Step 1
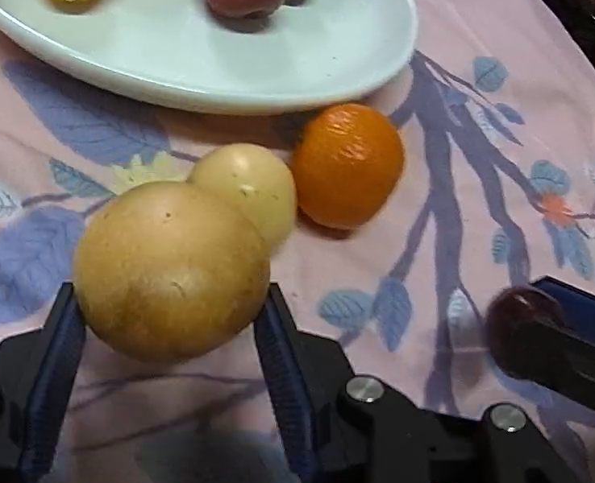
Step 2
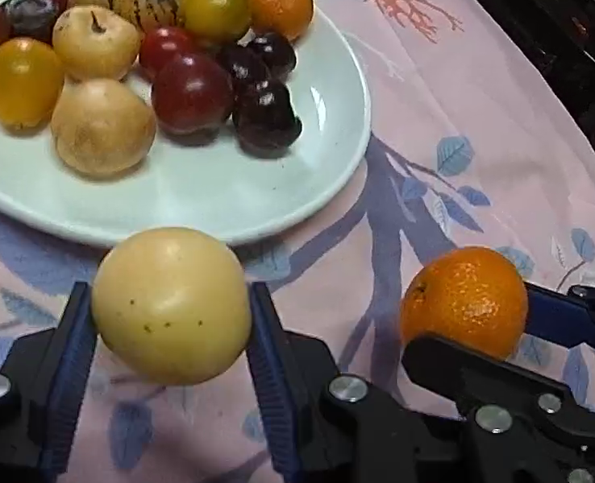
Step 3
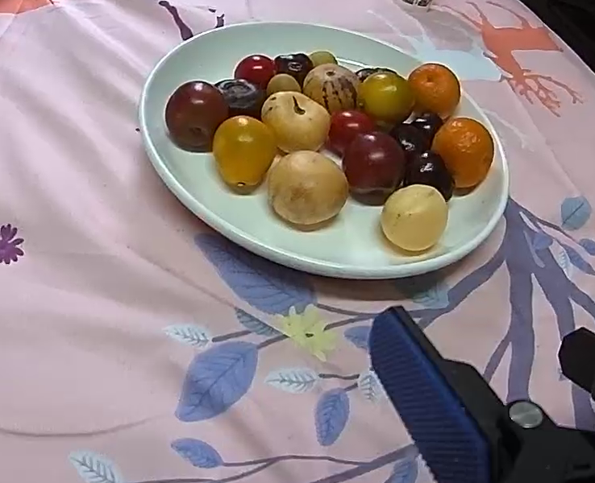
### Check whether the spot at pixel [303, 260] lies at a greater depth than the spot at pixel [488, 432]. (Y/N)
Y

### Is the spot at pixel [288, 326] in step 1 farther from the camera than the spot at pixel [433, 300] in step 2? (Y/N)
N

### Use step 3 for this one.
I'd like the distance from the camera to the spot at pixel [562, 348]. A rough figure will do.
6 in

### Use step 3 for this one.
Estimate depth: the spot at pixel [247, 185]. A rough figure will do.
12 in

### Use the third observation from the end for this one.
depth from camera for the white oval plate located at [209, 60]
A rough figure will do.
8 in

